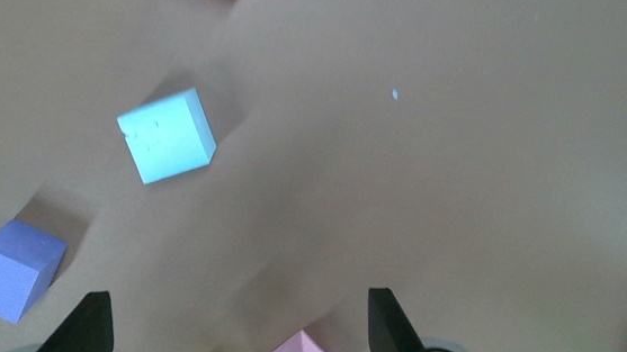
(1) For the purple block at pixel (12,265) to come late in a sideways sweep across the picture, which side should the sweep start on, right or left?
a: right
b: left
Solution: a
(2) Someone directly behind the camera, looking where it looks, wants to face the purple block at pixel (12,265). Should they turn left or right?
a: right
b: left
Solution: b
